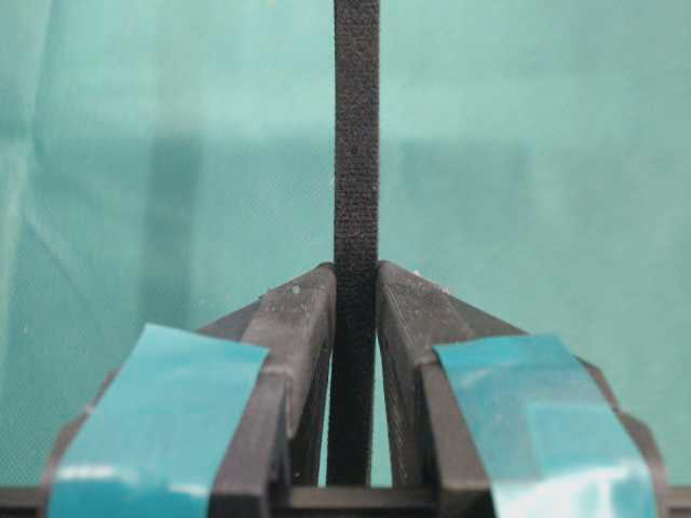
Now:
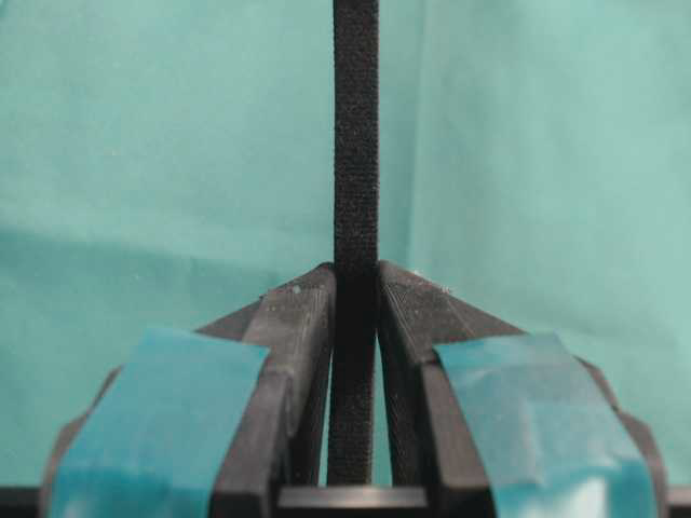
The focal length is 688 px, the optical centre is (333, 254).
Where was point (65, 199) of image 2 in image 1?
[206, 97]
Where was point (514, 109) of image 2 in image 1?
out of view
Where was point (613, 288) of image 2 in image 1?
out of view
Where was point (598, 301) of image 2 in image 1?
out of view
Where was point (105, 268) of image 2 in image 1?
[272, 181]
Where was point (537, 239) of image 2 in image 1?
out of view
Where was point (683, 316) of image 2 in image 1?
out of view
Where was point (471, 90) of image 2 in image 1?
out of view
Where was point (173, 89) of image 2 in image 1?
out of view
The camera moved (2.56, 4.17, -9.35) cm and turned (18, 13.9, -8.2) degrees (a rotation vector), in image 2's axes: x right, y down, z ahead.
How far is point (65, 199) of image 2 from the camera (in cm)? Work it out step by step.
In image 1: (206, 97)
Lens distortion: small
With the camera's turn undone = (206, 97) rotated by (-18, -13.9, 8.2) degrees = (37, 283)
Disparity in y = 283 - 199 = 84 px
Pixels from centre = 283 - 254 = 29 px
Depth = (focal length × move down - pixels from centre × move ahead) / disparity = (688 × 4.17 - 29 × (-9.35)) / 84 = (2868.96 - (-271.15)) / 84 = 3140.11 / 84 = 37.4 cm
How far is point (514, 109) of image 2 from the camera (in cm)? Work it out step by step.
In image 1: out of view, so can't triangulate
Depth ≈ 47.4 cm
